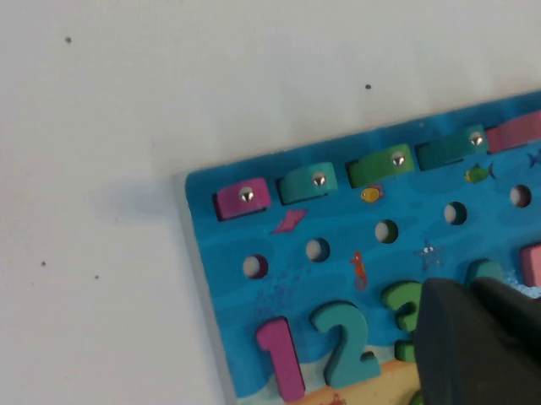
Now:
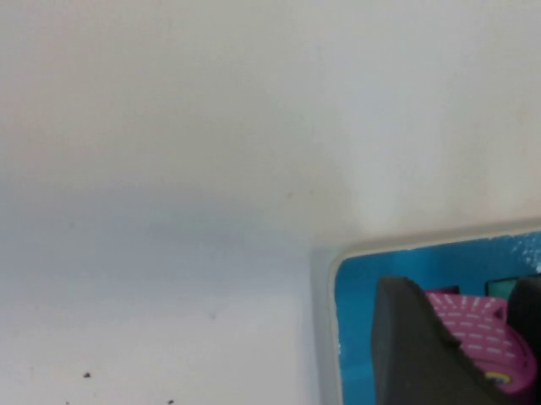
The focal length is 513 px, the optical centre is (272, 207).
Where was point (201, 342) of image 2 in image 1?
[130, 245]
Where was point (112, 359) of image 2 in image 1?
[75, 260]
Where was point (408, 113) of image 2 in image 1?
[236, 98]
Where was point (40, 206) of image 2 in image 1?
[26, 171]
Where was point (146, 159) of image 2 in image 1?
[86, 139]
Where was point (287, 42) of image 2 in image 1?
[161, 67]
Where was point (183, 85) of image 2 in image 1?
[103, 96]
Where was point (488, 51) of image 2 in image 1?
[276, 60]
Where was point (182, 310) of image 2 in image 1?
[116, 226]
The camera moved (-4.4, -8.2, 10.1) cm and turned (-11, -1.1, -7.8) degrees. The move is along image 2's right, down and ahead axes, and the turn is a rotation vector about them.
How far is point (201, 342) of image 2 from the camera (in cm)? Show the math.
Match in image 1: (130, 245)
Lens distortion: small
Corrected for the turn = (130, 245) rotated by (11, 1.1, 7.8) degrees = (142, 127)
Disparity in y = 127 − 342 = -215 px
Pixels from centre = 127 − 207 = -80 px
Depth = (focal length × move down − pixels from centre × move ahead) / disparity = (513 × (-8.2) − (-80) × 10.1) / (-215) = (-4206.6 − (-808)) / (-215) = -3398.6 / (-215) = 15.8 cm
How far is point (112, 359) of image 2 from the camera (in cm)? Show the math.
Match in image 1: (75, 260)
Lens distortion: small
Corrected for the turn = (75, 260) rotated by (11, 1.1, 7.8) degrees = (87, 135)
Disparity in y = 135 − 359 = -224 px
Pixels from centre = 135 − 207 = -72 px
Depth = (focal length × move down − pixels from centre × move ahead) / disparity = (513 × (-8.2) − (-72) × 10.1) / (-224) = (-4206.6 − (-727.2)) / (-224) = -3479.4 / (-224) = 15.5 cm
